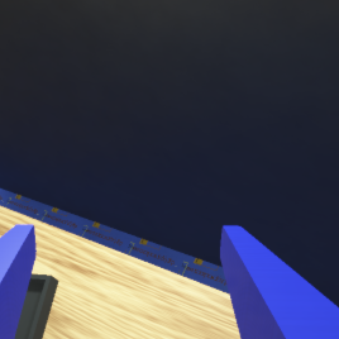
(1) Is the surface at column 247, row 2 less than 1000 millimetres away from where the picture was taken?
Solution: Yes.
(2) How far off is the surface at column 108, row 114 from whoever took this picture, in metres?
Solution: 0.818 metres.
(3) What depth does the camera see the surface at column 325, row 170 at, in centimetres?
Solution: 67.6 centimetres.
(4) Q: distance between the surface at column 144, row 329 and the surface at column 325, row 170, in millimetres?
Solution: 387 millimetres.
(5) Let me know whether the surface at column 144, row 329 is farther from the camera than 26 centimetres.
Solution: Yes.
